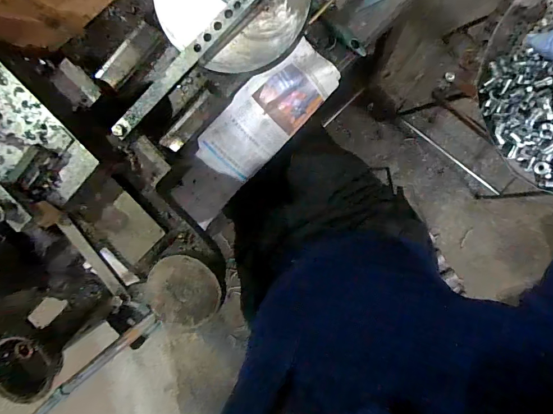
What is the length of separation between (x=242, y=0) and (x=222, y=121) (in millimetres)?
182

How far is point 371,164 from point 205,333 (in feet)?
3.37

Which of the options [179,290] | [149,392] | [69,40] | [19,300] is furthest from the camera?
[149,392]

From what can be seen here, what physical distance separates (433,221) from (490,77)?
2.586 feet

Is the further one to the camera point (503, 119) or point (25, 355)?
point (25, 355)

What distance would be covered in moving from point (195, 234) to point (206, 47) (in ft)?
0.78

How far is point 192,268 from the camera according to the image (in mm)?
448

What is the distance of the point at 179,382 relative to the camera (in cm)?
154.2

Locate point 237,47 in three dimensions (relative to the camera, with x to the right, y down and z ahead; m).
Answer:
(-0.045, -0.195, 0.419)

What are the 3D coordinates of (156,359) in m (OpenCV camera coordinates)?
(-0.503, 0.651, 1.514)

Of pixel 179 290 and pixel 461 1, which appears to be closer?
pixel 179 290

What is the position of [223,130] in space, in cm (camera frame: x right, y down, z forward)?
(-8.0, -12.1, 54.3)

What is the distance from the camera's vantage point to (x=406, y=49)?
1.15 m

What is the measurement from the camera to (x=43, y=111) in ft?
1.38

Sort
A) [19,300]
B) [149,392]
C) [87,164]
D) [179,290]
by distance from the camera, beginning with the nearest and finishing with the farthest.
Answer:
[87,164] < [179,290] < [19,300] < [149,392]

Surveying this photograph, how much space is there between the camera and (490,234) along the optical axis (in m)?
1.16

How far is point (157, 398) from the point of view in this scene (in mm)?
1557

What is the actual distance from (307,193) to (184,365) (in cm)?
127.2

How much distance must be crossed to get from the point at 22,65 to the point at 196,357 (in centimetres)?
138.7

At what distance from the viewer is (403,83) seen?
114.2 centimetres

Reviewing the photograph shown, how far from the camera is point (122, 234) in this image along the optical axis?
0.47 metres

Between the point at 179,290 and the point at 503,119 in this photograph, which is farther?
the point at 503,119

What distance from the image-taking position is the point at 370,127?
1.21 metres
